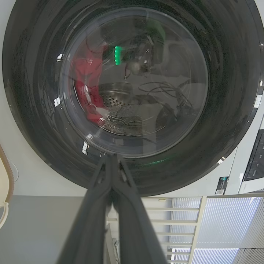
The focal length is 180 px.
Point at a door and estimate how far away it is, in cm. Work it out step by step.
Position in the image: (29, 91)
Edge pixels: (7, 98), (255, 98)
Span in the image = 255 - 7 = 248 px
Actual span ≈ 42.2 cm
Distance from the camera = focal length · actual span / span in the image = 180 · 42.2 / 248 = 30.6 cm
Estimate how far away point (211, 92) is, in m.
0.316
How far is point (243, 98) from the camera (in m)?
0.287
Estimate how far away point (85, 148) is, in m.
0.387
